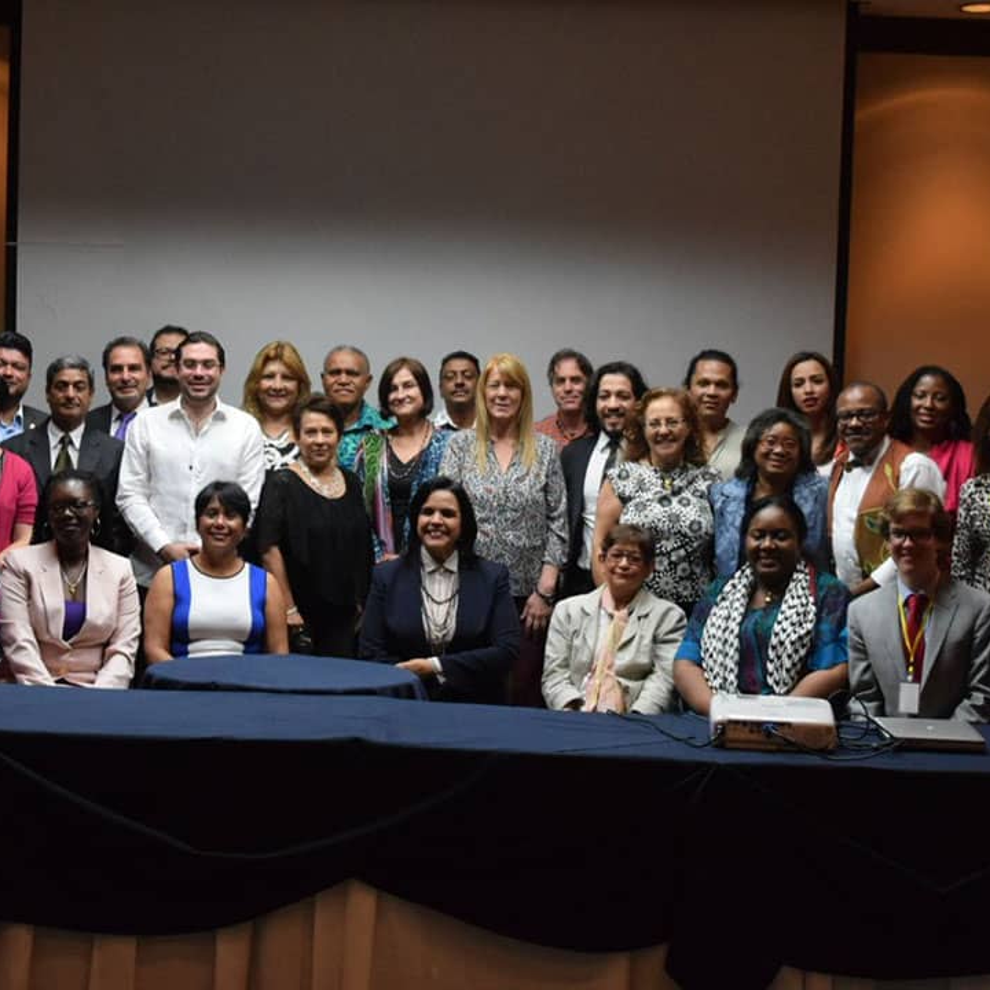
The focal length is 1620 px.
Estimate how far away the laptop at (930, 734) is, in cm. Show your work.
Edges: (878, 731), (985, 738)
True size ≈ 20.8 cm
Size in pixels = √((985 − 878)² + (738 − 731)²) = 107 px
Depth = focal length × true size ÷ size in pixels = 1620 × 20.8 ÷ 107 = 314.9 cm
